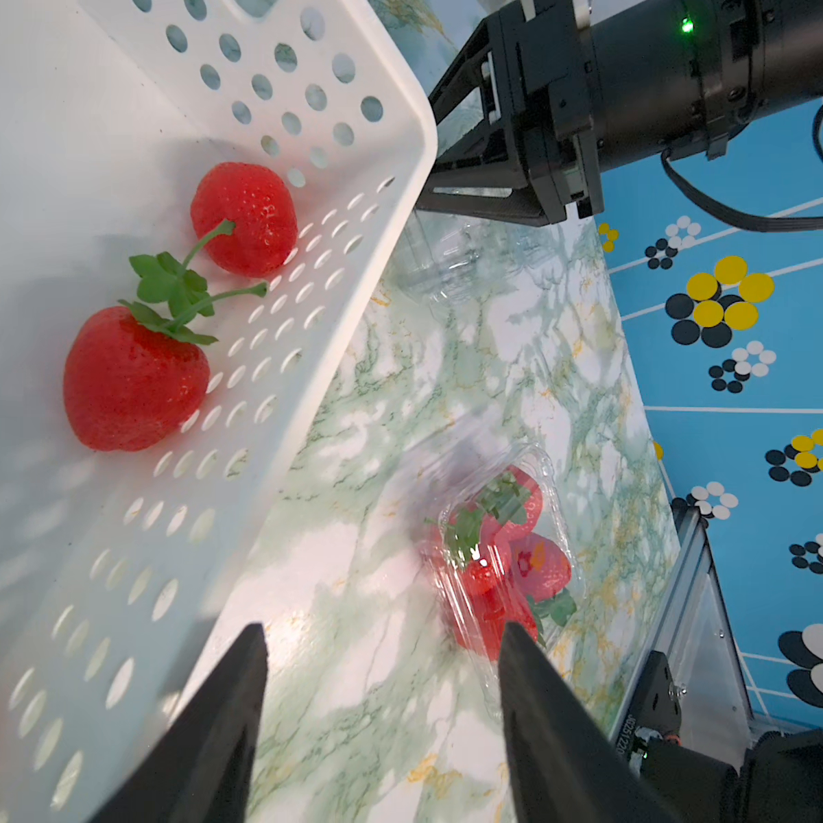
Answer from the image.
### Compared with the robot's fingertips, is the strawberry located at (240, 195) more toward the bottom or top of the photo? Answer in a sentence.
The strawberry located at (240, 195) is closer to the top edge than the robot's fingertips.

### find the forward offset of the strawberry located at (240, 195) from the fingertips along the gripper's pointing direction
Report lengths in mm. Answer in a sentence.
The approach depth from the fingertips to the strawberry located at (240, 195) is about 119 mm.

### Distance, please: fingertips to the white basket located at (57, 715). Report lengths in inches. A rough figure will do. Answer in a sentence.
The distance from the fingertips to the white basket located at (57, 715) is 3 in.

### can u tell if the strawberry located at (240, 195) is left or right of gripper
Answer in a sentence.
With respect to the fingers, the strawberry located at (240, 195) is located on the left.

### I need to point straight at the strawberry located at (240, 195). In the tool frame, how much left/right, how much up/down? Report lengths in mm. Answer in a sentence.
To center the strawberry located at (240, 195) on the tool axis, the gripper moves 48 mm to the left and 71 mm up.

